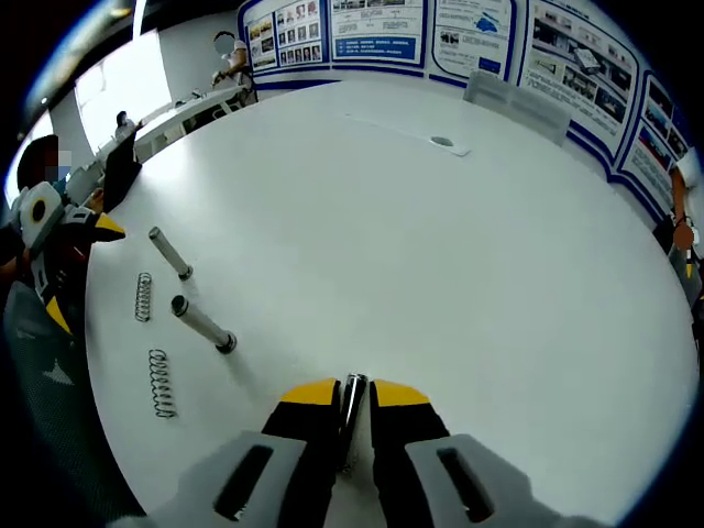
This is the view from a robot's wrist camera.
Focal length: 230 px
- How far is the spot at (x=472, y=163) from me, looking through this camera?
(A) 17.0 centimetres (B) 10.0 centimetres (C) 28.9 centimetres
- C
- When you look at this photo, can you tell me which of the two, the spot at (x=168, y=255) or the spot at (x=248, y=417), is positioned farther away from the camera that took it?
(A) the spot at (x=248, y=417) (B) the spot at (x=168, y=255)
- B
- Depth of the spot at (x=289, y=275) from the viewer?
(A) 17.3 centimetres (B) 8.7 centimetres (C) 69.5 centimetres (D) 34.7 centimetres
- A
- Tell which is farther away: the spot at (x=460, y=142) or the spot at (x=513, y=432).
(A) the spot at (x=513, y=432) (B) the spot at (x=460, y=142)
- B
